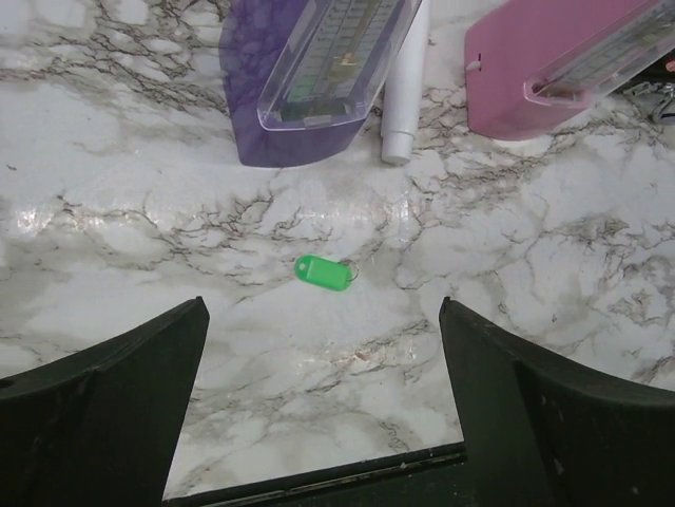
> If the image were rotated a full 360 degrees, which side would the pink metronome be on, right or left?
right
> Stitching this image onto the left end of a panorama, would the pink metronome sit nearer the stitch line than the far edge?
yes
